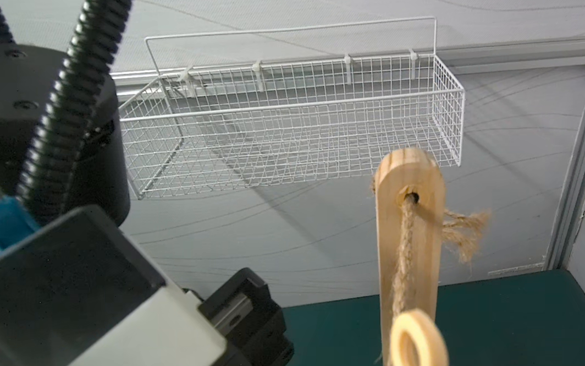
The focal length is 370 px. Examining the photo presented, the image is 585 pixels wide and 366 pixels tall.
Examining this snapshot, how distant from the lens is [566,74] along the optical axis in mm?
482

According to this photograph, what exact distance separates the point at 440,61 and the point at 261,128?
0.251m

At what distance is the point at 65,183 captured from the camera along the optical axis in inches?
4.69

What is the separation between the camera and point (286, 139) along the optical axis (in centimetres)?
54.9

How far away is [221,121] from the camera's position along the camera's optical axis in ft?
1.782

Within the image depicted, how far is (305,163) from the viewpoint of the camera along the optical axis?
559mm

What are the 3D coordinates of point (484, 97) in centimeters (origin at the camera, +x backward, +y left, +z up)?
(-51.0, -28.0, 11.8)

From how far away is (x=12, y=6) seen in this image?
528 millimetres

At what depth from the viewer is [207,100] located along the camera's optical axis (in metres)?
0.544

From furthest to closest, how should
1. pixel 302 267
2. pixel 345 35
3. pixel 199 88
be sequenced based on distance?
pixel 302 267, pixel 199 88, pixel 345 35

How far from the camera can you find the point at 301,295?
709 mm

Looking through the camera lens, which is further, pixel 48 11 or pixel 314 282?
pixel 314 282

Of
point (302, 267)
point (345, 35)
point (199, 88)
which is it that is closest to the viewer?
point (345, 35)

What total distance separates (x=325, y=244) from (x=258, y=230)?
0.378ft

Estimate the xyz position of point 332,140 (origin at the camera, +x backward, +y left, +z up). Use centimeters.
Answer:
(-53.9, -6.2, 5.6)

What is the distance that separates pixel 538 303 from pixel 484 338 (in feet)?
0.445

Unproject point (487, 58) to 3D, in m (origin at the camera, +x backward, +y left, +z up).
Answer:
(-0.477, -0.265, 0.159)

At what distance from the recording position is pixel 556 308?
22.10 inches

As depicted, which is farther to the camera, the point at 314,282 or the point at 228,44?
the point at 314,282

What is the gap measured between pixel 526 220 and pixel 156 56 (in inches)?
24.35

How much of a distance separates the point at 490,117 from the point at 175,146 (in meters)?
0.452

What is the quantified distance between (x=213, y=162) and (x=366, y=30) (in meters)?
0.271

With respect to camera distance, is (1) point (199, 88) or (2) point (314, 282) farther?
(2) point (314, 282)
